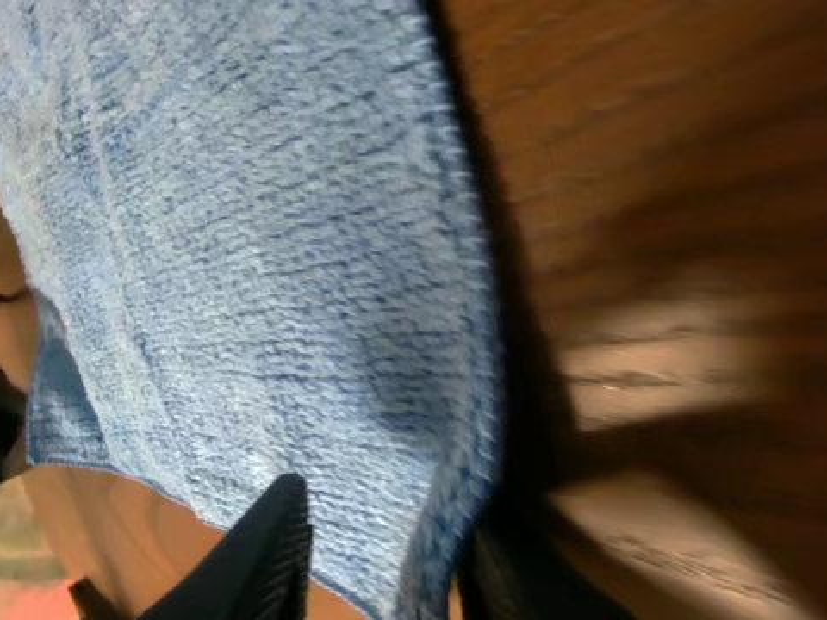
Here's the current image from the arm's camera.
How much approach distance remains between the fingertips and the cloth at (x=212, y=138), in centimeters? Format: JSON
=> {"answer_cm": 4.5}
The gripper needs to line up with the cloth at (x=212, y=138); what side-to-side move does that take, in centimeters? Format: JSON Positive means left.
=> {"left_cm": 3.3}
